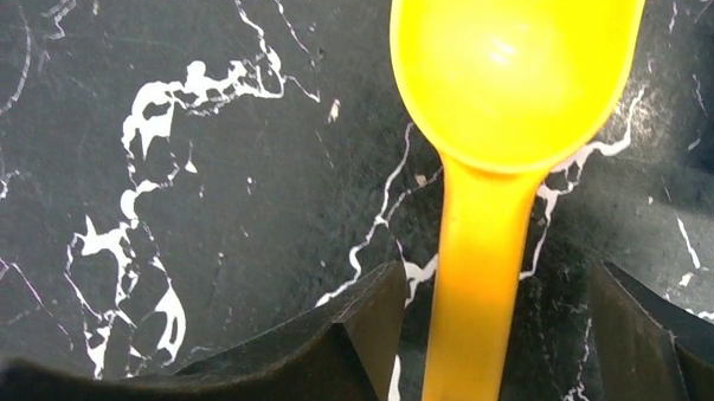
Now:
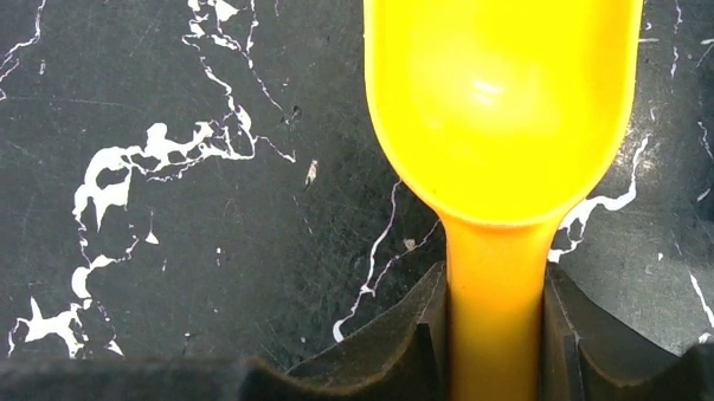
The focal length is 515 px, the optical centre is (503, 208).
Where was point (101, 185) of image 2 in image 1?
[146, 116]
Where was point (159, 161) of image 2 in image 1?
[198, 97]
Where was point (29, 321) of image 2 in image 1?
[84, 236]
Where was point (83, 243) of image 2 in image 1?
[131, 169]
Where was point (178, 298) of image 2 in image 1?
[213, 222]
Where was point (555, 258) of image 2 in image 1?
[553, 198]
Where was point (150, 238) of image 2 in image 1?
[190, 167]
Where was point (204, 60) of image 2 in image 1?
[239, 5]
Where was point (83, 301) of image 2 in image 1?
[131, 221]
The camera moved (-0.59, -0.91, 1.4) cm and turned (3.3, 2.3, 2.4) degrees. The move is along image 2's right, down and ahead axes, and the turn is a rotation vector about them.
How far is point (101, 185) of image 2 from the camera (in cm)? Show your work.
In image 1: (146, 116)
Lens distortion: small
Corrected for the turn = (146, 116) rotated by (-3.3, -2.3, -2.4) degrees = (114, 160)
Shift in y = 160 - 185 = -25 px
Pixels from centre = 160 - 208 = -48 px
Depth = (focal length * move down - pixels from centre * move ahead) / shift = (515 * (-0.91) - (-48) * 1.4) / (-25) = (-468.65 - (-67.2)) / (-25) = -401.45 / (-25) = 16.1 cm
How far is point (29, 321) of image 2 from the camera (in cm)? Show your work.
In image 1: (84, 236)
Lens distortion: small
Corrected for the turn = (84, 236) rotated by (-3.3, -2.3, -2.4) degrees = (48, 286)
Shift in y = 286 - 321 = -35 px
Pixels from centre = 286 - 208 = 78 px
Depth = (focal length * move down - pixels from centre * move ahead) / shift = (515 * (-0.91) - 78 * 1.4) / (-35) = (-468.65 - 109.2) / (-35) = -577.85 / (-35) = 16.5 cm
